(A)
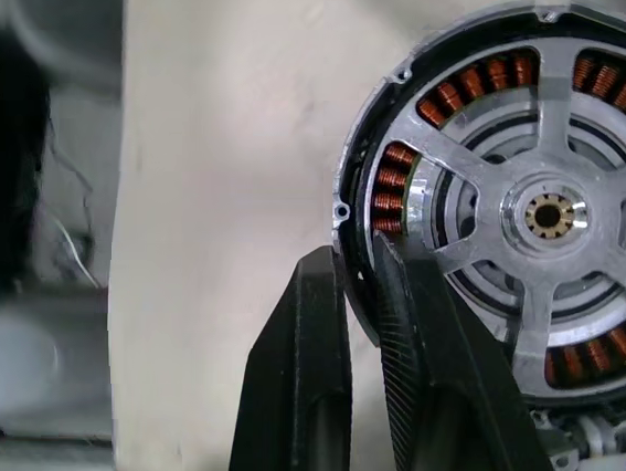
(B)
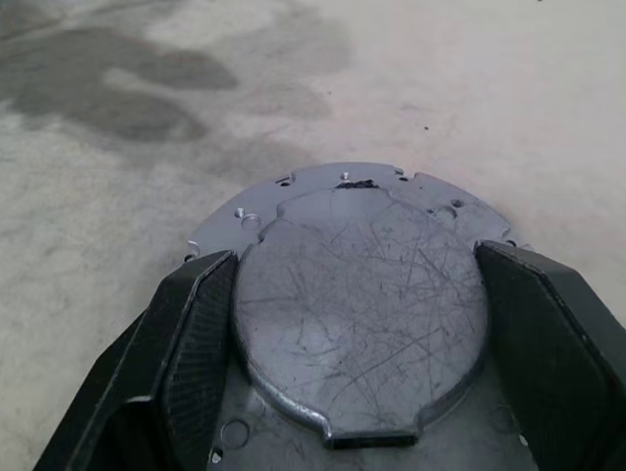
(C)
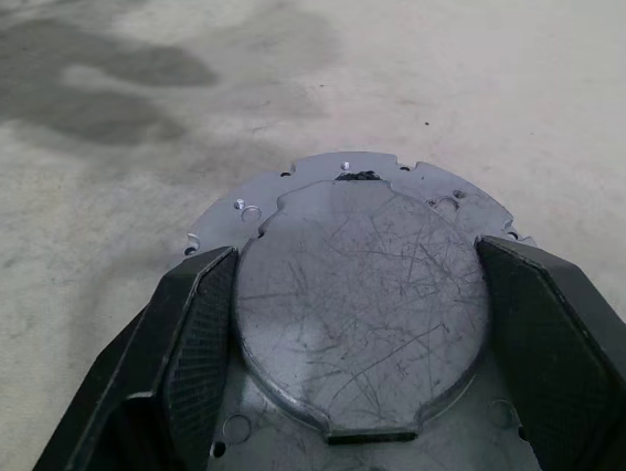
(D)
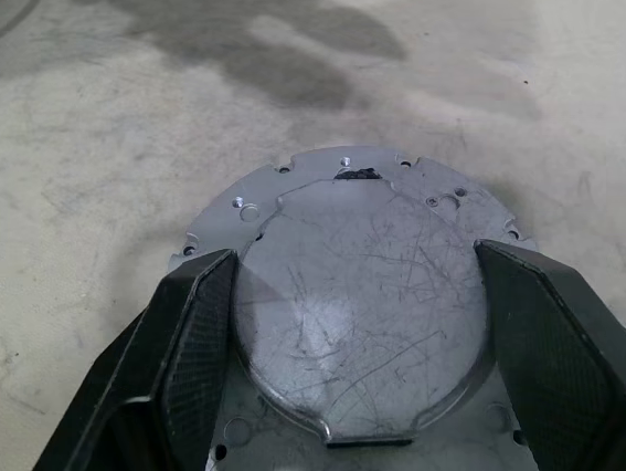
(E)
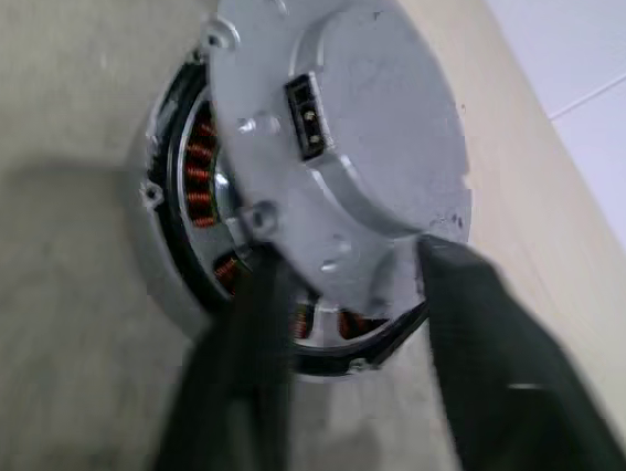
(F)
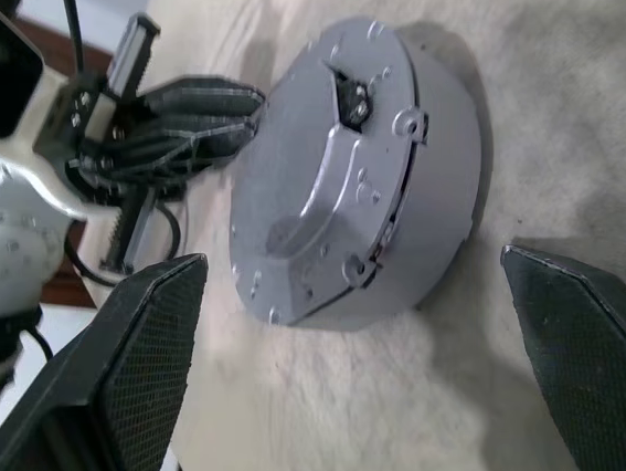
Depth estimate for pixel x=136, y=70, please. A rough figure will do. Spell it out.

Eight inches

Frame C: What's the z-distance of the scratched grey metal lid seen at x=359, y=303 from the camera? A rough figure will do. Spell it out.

Four inches

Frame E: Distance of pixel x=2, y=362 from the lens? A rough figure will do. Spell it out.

Four inches

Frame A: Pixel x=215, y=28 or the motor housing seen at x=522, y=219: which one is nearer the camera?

The motor housing seen at x=522, y=219

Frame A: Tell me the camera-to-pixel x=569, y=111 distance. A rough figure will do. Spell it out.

Four inches

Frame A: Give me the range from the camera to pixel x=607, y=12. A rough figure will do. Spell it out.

Three inches

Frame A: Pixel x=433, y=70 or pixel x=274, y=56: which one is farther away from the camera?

Pixel x=274, y=56

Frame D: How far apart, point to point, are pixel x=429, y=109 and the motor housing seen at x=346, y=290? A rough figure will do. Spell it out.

Five inches

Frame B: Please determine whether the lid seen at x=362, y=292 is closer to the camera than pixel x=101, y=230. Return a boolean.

True

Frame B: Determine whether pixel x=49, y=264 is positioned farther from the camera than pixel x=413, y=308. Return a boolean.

True

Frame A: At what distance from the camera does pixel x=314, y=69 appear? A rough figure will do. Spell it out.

Six inches

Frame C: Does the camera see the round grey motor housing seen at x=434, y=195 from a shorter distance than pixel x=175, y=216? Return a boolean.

True

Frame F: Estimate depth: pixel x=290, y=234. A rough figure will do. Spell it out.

Five inches

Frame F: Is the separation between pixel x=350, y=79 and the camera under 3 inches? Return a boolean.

False

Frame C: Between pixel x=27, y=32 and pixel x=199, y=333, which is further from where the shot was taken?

Pixel x=27, y=32

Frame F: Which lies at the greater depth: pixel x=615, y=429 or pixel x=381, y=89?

Pixel x=381, y=89

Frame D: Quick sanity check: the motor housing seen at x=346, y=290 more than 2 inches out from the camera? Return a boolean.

True

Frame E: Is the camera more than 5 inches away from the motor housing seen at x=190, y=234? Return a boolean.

False

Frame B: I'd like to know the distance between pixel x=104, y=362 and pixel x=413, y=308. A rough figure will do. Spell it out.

Two inches

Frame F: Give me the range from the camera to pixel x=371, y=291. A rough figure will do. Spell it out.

Four inches

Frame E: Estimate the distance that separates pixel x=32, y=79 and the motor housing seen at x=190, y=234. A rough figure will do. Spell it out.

Three inches

